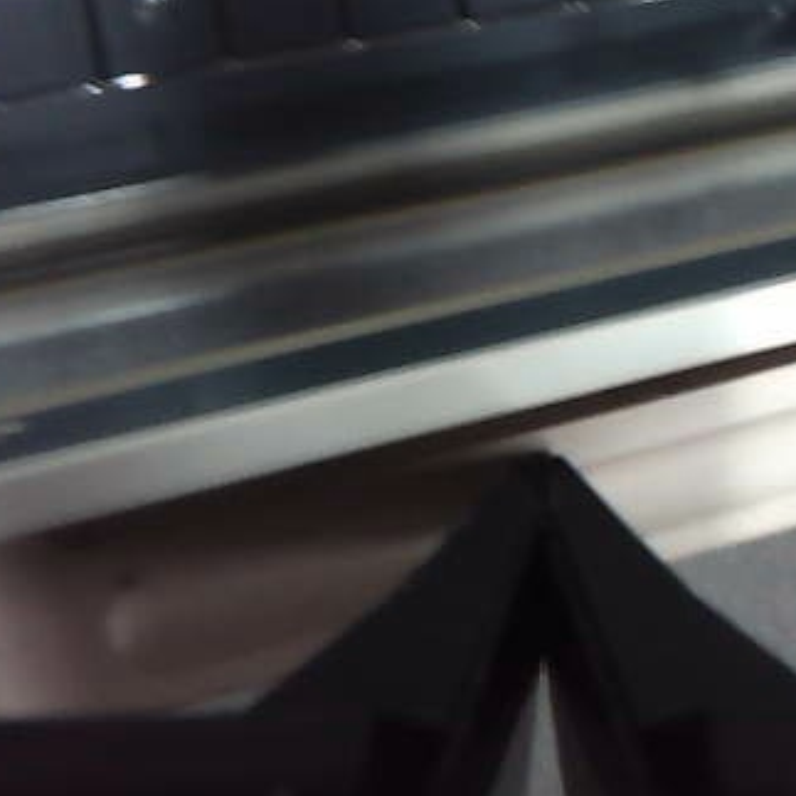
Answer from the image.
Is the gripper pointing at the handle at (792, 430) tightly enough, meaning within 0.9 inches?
No.
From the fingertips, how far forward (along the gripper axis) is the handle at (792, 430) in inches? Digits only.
1.4
